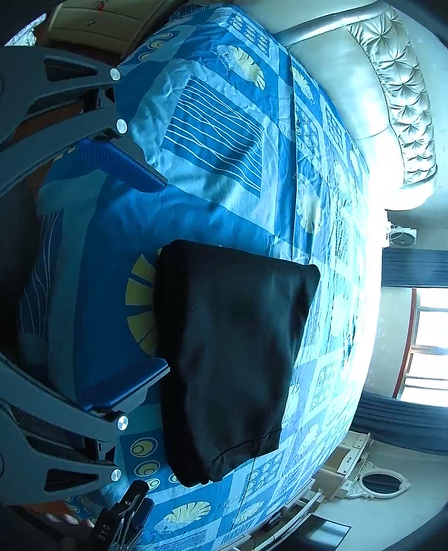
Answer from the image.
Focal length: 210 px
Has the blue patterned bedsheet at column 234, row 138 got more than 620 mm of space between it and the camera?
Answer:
No
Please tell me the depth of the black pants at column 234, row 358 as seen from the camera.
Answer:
Approx. 203 mm
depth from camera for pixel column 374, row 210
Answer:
Approx. 1024 mm
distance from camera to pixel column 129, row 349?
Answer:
Approx. 172 mm
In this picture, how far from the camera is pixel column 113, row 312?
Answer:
Approx. 163 mm
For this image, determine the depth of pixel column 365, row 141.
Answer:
Approx. 756 mm
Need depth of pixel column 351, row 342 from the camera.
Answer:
Approx. 682 mm
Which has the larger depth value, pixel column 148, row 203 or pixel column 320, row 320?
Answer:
Pixel column 320, row 320
